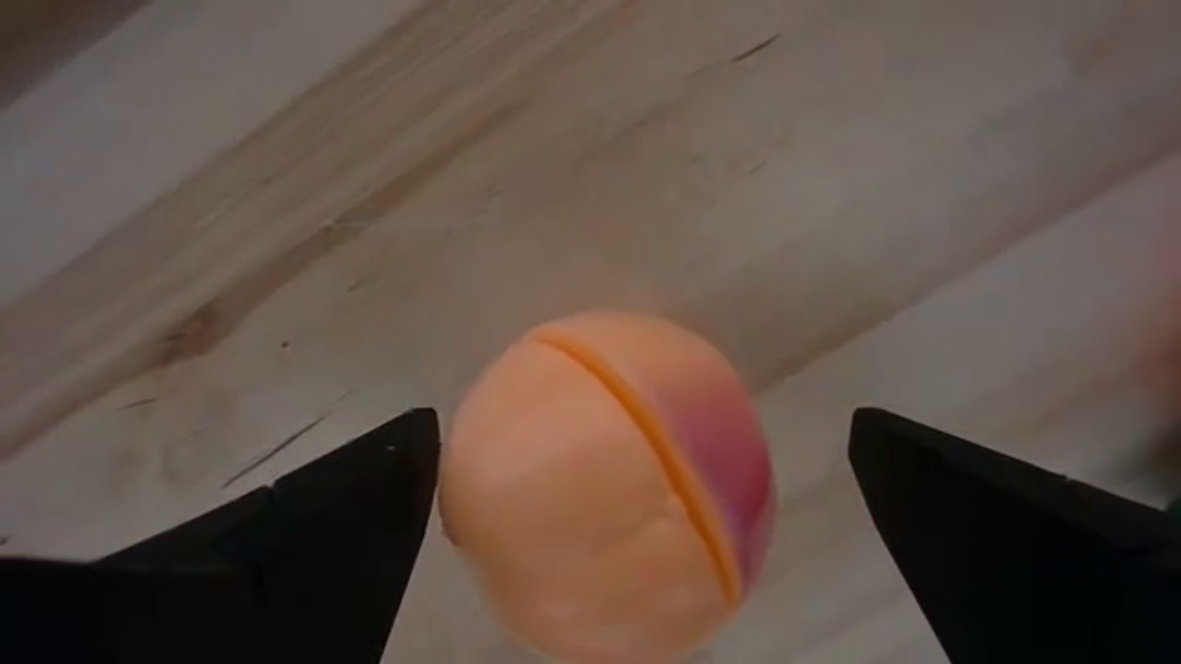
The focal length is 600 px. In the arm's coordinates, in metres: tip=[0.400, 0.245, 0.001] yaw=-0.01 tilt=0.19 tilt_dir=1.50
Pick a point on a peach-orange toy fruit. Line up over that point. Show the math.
Peach-orange toy fruit: at (609, 486)
Going straight down, the gripper lands at: (649, 442)
Offset right in the picture: about -0.008 m
Offset up in the picture: about -0.003 m
Picture right, in the arm's axes = (cos(yaw), sin(yaw)) = (cos(-0.01), sin(-0.01)) = (1.000, -0.010)
Picture up, in the arm's axes = (-sin(yaw), cos(yaw)) = (0.010, 1.000)
Move = offset right * picture right + offset up * picture up = -0.008 * (1.000, -0.010) + (-0.003) * (0.010, 1.000) = (-0.008, -0.003) m
Target = tip + move = (0.400, 0.245) + (-0.008, -0.003) = (0.392, 0.242) m
Length of the move = sqrt((-0.008)^2 + (-0.003)^2) = 0.009 m
Already lined up (within 0.02 m)? 0.009 < 0.02, so yes
